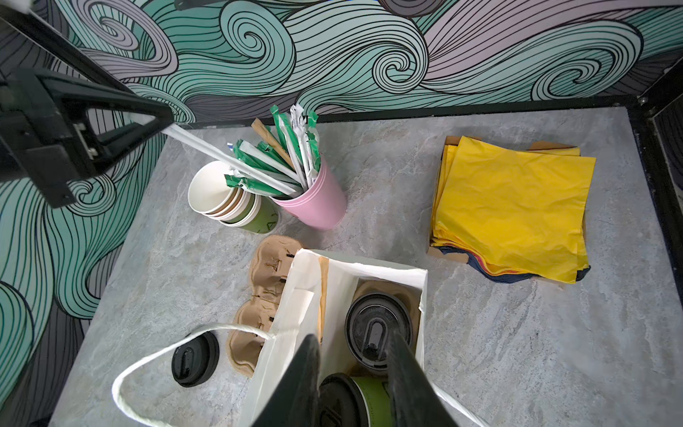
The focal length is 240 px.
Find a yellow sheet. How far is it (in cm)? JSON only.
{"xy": [511, 199], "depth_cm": 40.1}
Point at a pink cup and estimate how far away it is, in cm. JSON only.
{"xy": [318, 206], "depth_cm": 41.3}
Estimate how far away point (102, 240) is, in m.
0.629
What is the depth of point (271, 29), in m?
0.461
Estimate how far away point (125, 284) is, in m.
0.585
